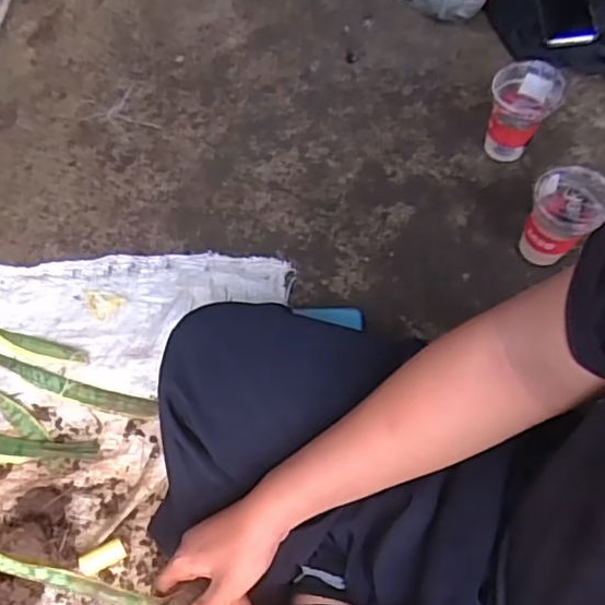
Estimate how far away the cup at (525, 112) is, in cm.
90.1
